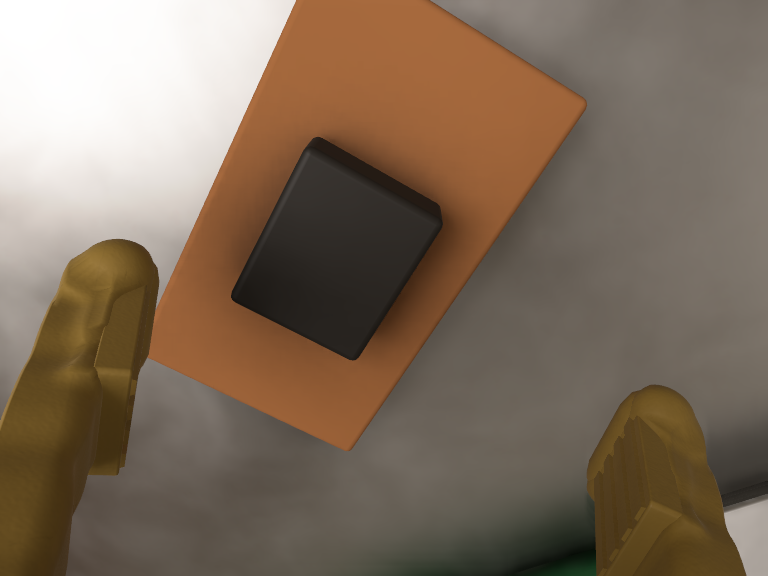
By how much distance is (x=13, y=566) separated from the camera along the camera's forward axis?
0.062m

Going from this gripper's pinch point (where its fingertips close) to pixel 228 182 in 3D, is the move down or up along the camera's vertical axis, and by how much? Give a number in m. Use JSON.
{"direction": "up", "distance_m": 0.044}

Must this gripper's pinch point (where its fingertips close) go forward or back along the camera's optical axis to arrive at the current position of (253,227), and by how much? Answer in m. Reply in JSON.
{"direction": "forward", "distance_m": 0.022}

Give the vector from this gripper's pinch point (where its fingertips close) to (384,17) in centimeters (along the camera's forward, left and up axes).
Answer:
(0.0, 0.1, 7.8)

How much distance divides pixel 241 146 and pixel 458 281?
0.065 m

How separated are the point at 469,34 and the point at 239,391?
4.50 inches

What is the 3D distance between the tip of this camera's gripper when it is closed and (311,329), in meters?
0.026

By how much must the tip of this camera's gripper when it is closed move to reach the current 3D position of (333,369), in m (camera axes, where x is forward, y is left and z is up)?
(0.038, 0.015, -0.006)

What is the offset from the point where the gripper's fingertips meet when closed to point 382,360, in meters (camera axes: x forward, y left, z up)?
(0.037, 0.001, -0.003)

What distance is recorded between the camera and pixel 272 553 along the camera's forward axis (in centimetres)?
24.5

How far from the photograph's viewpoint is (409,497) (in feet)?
0.756

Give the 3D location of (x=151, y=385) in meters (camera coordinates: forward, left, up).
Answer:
(0.214, 0.082, -0.034)

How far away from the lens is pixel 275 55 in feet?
0.456

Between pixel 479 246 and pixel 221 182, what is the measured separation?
0.067m

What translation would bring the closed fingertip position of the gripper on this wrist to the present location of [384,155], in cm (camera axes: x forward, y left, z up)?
(1.3, 0.1, 5.0)

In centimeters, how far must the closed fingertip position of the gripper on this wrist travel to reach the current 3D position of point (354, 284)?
2.3

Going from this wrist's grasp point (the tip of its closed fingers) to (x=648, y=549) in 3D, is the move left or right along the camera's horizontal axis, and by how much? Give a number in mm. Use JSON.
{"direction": "right", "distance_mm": 44}

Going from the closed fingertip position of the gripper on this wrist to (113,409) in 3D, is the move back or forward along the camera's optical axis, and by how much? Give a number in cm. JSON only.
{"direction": "back", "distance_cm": 4.1}

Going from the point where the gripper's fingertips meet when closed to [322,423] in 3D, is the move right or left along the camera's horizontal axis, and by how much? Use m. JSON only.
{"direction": "left", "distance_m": 0.019}

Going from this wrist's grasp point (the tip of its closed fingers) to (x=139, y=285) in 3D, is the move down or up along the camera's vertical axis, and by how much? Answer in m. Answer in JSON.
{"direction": "up", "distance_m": 0.018}
